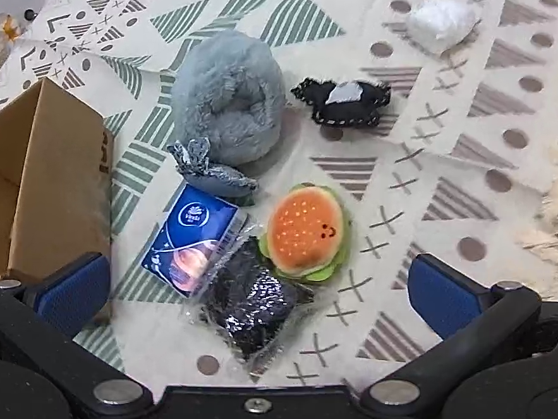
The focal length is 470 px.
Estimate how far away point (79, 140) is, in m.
0.381
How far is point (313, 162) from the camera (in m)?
0.326
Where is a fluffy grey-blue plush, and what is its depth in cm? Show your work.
Pixel: (232, 105)
Endpoints: (211, 161), (248, 35)
Span in the image = √((248 − 211)² + (161 − 35)²) = 131 px
True span ≈ 8.7 cm
Depth = focal length × true span / span in the image = 470 × 8.7 / 131 = 31.2 cm
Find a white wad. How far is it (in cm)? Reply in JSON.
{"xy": [440, 23], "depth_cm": 31.2}
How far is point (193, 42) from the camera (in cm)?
43.2
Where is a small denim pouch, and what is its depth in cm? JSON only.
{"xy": [213, 168], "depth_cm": 30.2}
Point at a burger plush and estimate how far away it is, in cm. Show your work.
Pixel: (304, 231)
Endpoints: (287, 278), (332, 191)
Span in the image = √((332 − 287)² + (278 − 191)²) = 98 px
True span ≈ 5.9 cm
Depth = focal length × true span / span in the image = 470 × 5.9 / 98 = 28.3 cm
